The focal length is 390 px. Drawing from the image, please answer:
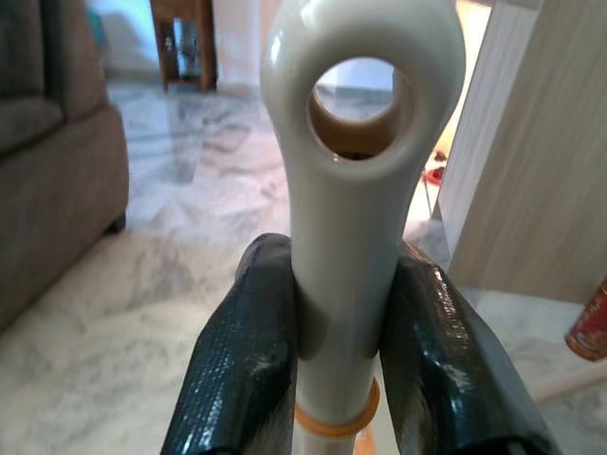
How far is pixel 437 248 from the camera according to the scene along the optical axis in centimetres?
136.3

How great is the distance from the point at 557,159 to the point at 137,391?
1.153 metres

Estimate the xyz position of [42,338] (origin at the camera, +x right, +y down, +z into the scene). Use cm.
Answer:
(-67.7, 28.6, 97.9)

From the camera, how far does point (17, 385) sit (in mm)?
884

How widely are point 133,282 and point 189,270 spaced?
0.166m

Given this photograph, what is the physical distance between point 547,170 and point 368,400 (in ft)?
3.484

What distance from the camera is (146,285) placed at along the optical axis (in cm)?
115.6

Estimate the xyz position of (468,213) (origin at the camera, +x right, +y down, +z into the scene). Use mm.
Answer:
(449, -37, 1072)

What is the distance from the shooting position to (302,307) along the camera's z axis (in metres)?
0.076

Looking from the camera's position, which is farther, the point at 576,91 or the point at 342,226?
the point at 576,91

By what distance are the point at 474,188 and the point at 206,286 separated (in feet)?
2.697

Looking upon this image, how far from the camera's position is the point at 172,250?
4.238 ft

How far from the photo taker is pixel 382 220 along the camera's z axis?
0.212 feet

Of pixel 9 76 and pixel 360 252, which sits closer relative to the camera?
pixel 360 252

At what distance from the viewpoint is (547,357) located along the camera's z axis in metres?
1.003

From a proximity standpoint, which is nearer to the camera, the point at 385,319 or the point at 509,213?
the point at 385,319

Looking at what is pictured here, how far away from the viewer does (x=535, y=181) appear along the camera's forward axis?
986 mm
